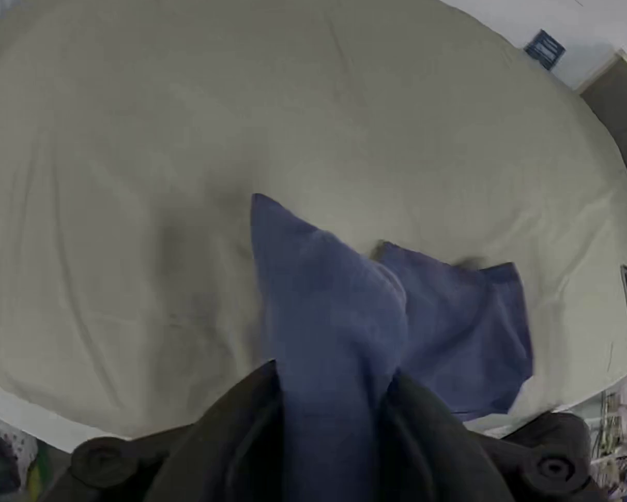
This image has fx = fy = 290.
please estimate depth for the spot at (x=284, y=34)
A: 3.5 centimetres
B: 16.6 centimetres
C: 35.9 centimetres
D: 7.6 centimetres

C

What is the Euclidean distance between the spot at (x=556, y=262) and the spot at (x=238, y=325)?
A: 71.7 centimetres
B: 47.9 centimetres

B

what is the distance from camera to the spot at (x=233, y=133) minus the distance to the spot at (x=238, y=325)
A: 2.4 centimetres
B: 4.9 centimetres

B

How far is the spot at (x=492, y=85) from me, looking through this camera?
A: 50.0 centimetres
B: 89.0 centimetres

A

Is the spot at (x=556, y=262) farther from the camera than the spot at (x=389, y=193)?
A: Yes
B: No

A

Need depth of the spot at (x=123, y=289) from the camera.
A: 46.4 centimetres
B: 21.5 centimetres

B

